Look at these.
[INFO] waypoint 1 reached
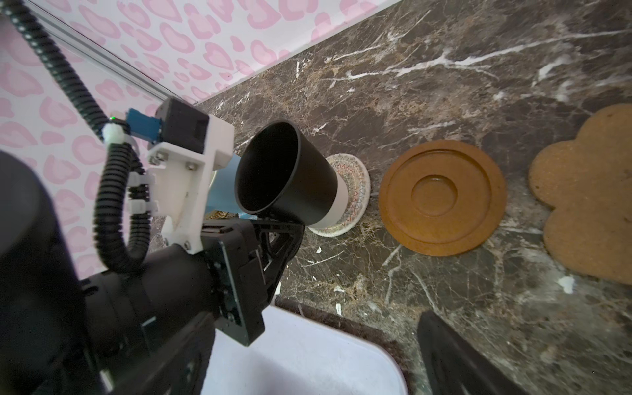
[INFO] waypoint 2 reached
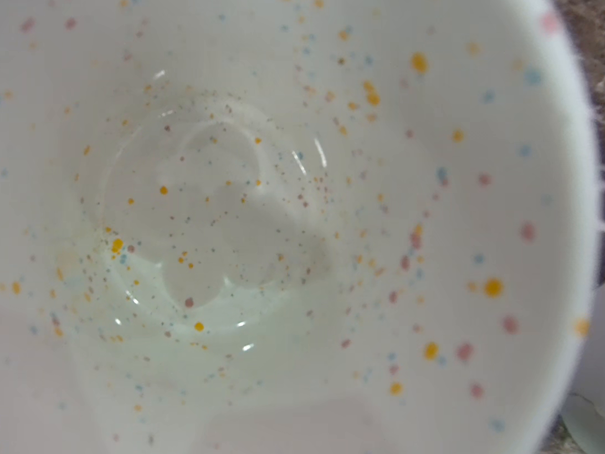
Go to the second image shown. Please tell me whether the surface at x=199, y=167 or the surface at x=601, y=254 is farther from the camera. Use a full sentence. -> Between the surface at x=199, y=167 and the surface at x=601, y=254, the more distant from the lens is the surface at x=601, y=254.
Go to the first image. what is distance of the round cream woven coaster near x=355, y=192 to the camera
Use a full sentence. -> The depth of the round cream woven coaster near x=355, y=192 is 27.2 centimetres.
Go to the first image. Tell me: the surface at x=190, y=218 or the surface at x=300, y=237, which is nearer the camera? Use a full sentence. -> When the surface at x=190, y=218 and the surface at x=300, y=237 are compared by distance to the camera, the closer is the surface at x=190, y=218.
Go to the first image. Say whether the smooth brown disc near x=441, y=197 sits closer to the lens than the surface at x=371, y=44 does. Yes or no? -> Yes
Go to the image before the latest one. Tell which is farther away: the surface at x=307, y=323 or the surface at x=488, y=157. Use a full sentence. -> Between the surface at x=307, y=323 and the surface at x=488, y=157, the one lying at greater depth is the surface at x=307, y=323.
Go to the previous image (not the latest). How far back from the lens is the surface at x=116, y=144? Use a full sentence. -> The surface at x=116, y=144 is at a depth of 11.9 centimetres.
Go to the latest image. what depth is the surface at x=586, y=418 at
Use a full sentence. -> The distance between the lens and the surface at x=586, y=418 is 19.1 centimetres.
